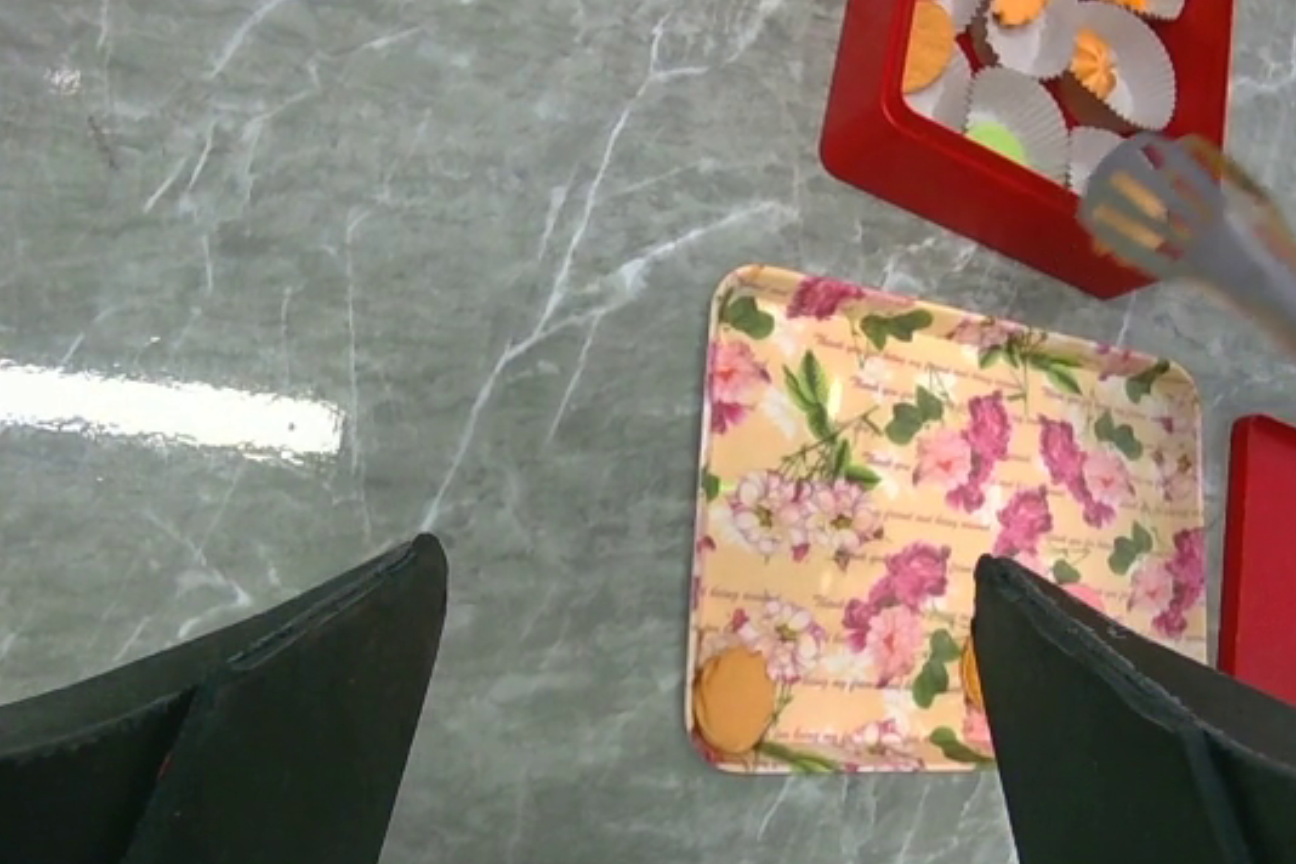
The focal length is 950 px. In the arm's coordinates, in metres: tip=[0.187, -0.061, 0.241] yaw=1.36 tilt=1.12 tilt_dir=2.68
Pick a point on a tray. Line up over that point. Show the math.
Tray: at (896, 438)
Spot straight below the gripper: (450, 604)
Offset right in the picture ~ 0.196 m
Offset up in the picture ~ 0.082 m
Picture right, in the arm's axes = (cos(yaw), sin(yaw)) = (cos(1.36), sin(1.36)) = (0.209, 0.978)
Picture up, in the arm's axes = (-sin(yaw), cos(yaw)) = (-0.978, 0.209)
Move = offset right * picture right + offset up * picture up = 0.196 * (0.209, 0.978) + 0.082 * (-0.978, 0.209) = (-0.039, 0.209) m
New position = tip + move = (0.187, -0.061) + (-0.039, 0.209) = (0.148, 0.148) m
Distance to move = sqrt((-0.039)**2 + 0.209**2) = 0.213 m
Lined up before moving (within 0.02 m)? 0.213 >= 0.02, so no
